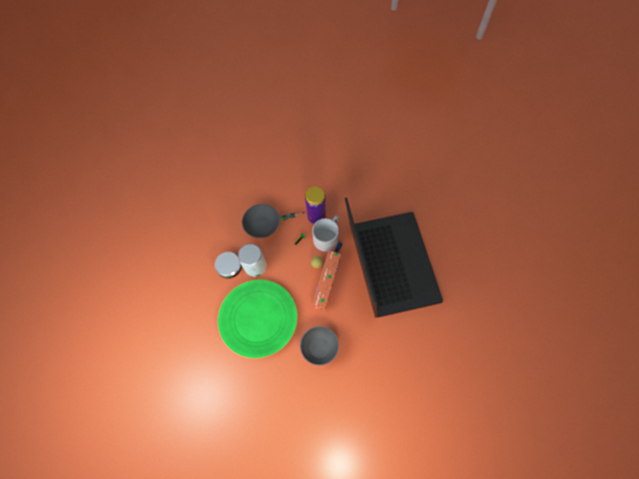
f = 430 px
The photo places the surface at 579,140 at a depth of 1.6 m.
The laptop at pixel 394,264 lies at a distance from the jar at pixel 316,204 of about 0.3 m.
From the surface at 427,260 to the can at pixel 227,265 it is 0.6 m.
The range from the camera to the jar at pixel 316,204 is 1.3 m.
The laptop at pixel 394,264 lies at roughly 1.4 m from the camera.
